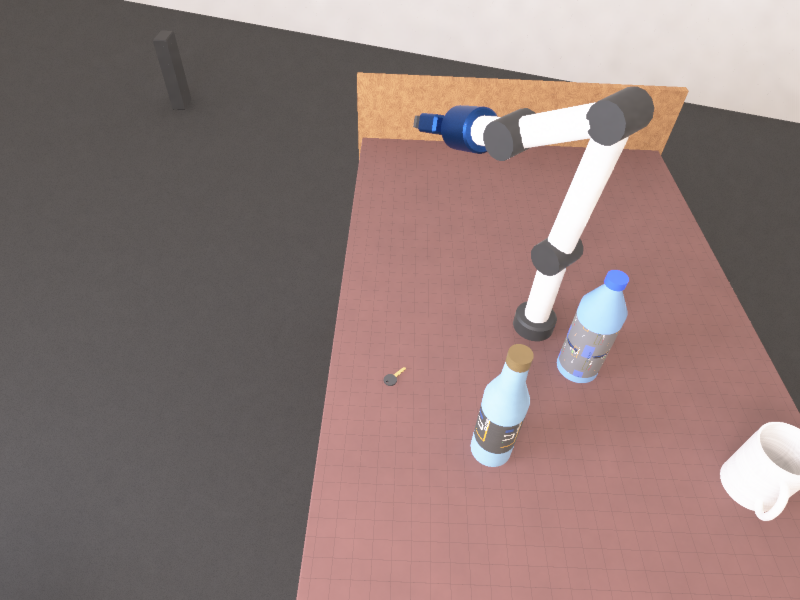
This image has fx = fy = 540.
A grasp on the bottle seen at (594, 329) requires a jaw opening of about 66 mm.
